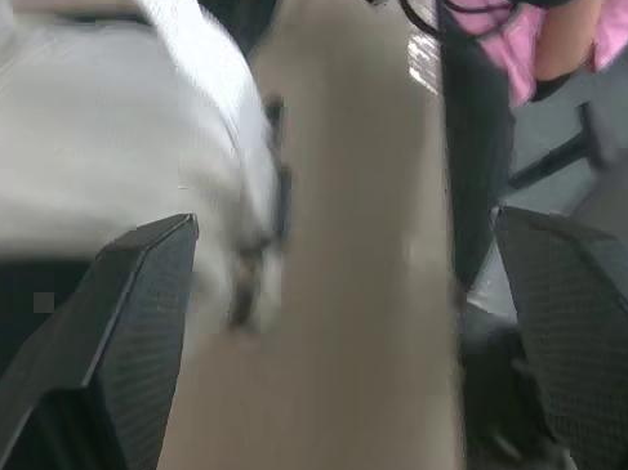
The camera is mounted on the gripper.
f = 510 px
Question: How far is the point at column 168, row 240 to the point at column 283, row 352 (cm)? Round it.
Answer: 12 centimeters

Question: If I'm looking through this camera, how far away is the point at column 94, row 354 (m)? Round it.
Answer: 0.06 meters

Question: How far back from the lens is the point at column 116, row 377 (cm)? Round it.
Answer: 6 centimeters

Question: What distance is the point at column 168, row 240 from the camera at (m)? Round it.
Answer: 0.08 meters

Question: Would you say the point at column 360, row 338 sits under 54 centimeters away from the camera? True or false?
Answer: true

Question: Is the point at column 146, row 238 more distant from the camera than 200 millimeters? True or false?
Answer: false

